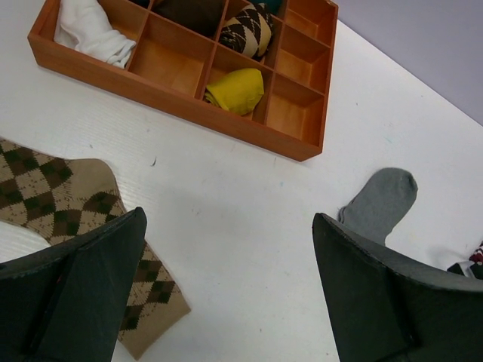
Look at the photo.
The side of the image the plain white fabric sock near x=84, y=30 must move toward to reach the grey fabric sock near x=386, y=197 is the right.
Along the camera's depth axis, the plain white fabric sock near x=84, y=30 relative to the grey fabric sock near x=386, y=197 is closer.
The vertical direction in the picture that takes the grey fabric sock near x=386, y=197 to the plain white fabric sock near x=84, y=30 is up.
